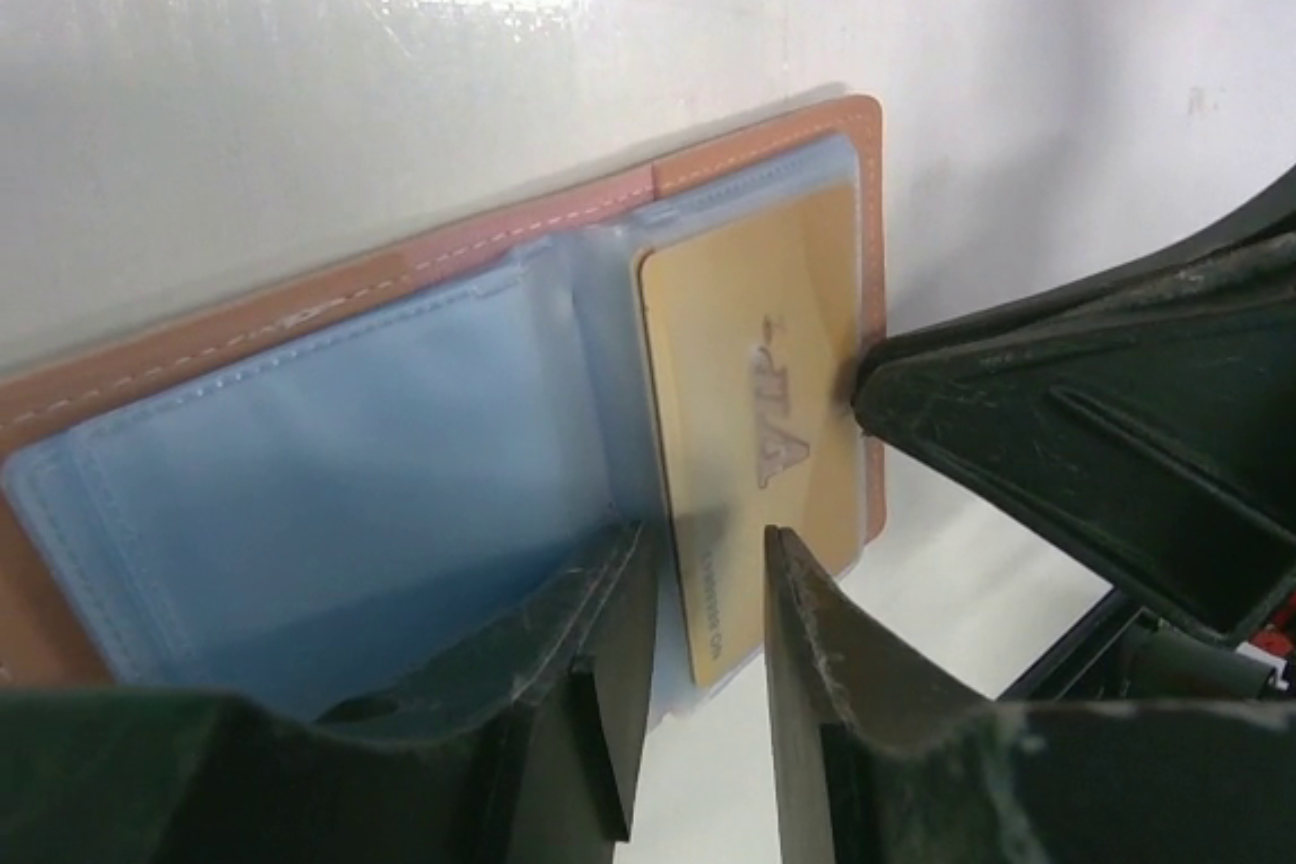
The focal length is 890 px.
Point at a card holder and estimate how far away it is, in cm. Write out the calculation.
Pixel: (288, 525)
Opposite edges: (81, 615), (596, 411)
Span in the image = √((596 − 81)² + (615 − 411)²) = 554 px
Actual span ≈ 7.0 cm
Depth = focal length × actual span / span in the image = 890 × 7.0 / 554 = 11.2 cm
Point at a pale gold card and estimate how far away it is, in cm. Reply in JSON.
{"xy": [752, 304], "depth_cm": 15.1}
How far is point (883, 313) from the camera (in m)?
0.197
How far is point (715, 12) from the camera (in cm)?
14.2
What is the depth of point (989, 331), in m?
0.175
